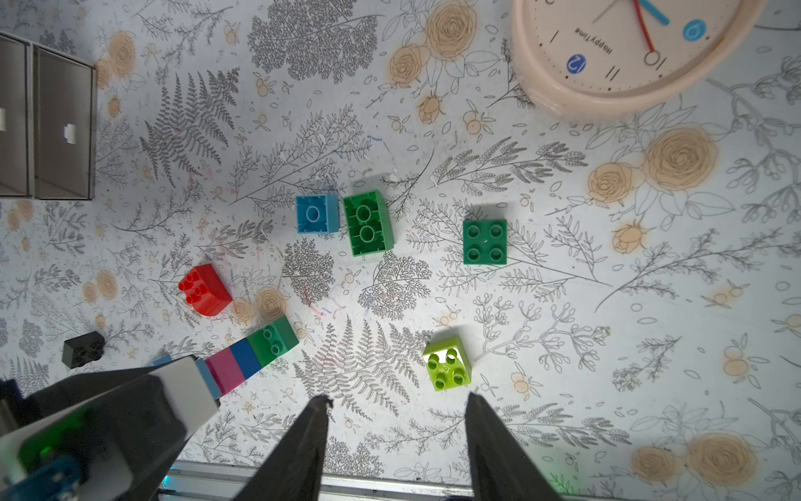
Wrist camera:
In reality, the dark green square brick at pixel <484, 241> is 3.2 centimeters wide.
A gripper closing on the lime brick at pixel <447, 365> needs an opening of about 3.4 centimeters.
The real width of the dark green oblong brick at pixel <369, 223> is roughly 3.6 centimeters.
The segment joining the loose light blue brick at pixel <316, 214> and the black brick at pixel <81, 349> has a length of 38.9 centimeters.
